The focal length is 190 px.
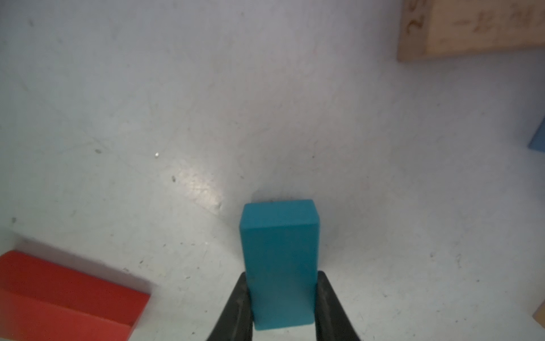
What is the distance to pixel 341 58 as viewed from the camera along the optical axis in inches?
2.53

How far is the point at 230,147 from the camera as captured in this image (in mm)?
73

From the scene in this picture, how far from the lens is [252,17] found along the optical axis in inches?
2.29

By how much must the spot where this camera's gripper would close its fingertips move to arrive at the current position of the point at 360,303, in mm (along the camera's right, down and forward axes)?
(47, 22, 15)

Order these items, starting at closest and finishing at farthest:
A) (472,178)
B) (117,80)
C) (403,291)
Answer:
(117,80) → (472,178) → (403,291)

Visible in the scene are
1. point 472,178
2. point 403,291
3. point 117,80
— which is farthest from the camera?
point 403,291

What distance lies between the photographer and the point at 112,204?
0.077 meters

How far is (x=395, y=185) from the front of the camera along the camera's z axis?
83mm

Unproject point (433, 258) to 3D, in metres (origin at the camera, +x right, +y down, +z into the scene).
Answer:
(0.083, 0.044, 0.101)

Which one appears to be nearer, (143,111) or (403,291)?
(143,111)

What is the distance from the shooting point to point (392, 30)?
0.062 metres

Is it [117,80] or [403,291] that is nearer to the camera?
[117,80]

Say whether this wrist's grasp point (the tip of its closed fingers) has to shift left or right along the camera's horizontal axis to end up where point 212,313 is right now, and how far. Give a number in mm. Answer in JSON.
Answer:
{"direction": "left", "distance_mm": 36}

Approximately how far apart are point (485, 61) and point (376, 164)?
0.155ft

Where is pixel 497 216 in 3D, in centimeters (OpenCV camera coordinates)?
(10.9, 2.2, 9.4)

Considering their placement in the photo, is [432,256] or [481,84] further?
[432,256]

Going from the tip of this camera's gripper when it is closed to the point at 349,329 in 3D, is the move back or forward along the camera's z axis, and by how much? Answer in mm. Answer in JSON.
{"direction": "back", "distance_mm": 34}

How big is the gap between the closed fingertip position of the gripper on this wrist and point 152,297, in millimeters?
65

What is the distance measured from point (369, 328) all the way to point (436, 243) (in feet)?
0.217

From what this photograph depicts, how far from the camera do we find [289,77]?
65mm

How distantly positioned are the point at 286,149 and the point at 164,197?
53 mm

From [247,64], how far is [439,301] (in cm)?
16.0

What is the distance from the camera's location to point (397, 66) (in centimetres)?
6.6

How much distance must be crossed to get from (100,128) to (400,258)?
0.464 feet

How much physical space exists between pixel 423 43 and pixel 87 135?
0.366 ft

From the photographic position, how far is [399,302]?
0.370ft

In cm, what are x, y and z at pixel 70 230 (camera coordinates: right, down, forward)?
(-8.7, 2.4, 8.0)
